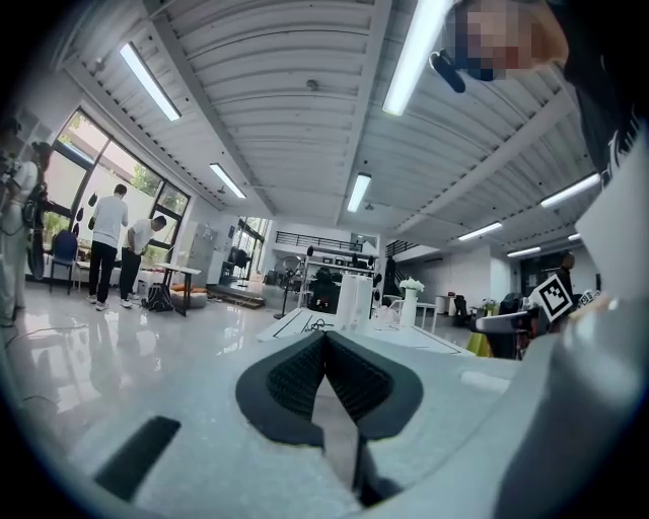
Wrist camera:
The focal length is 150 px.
<question>Which has the lower depth value, pixel (318,275) or the kettle at pixel (353,301)?</question>
<answer>The closer one is the kettle at pixel (353,301).</answer>
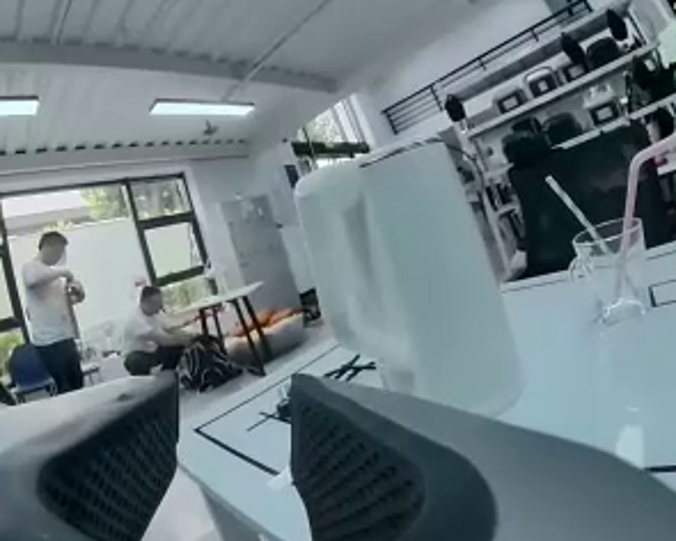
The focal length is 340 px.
<question>Which has the lower depth value, pixel (399,248) or pixel (278,10)?</question>
<answer>The closer one is pixel (399,248).</answer>
